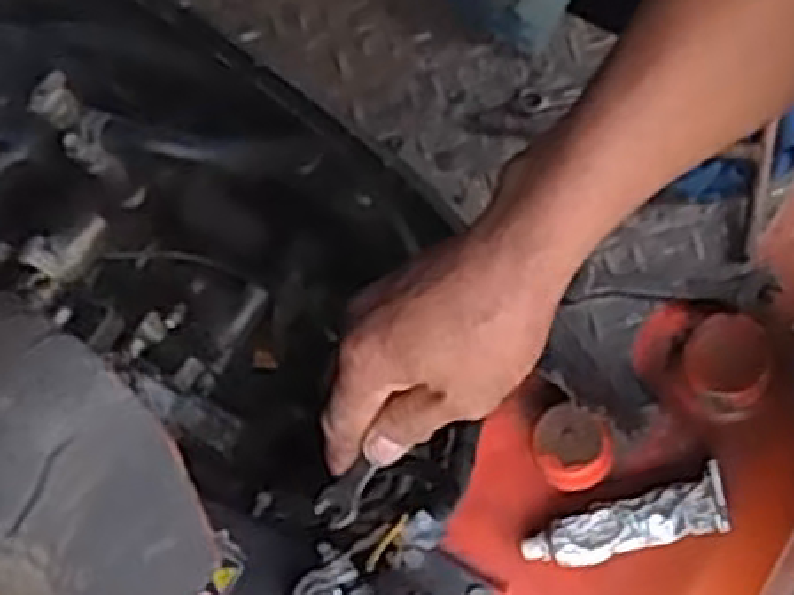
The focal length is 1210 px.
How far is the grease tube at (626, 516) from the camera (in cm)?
77.2
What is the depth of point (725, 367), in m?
0.762
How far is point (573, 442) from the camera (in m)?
0.747
